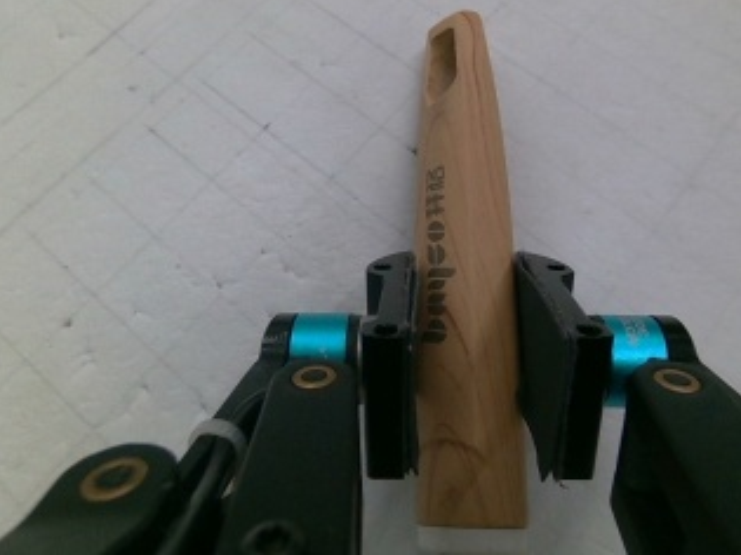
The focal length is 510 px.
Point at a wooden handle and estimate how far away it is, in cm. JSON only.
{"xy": [474, 485], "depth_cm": 8.2}
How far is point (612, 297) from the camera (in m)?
0.123
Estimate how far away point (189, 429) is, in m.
0.114
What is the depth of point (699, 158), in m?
0.135
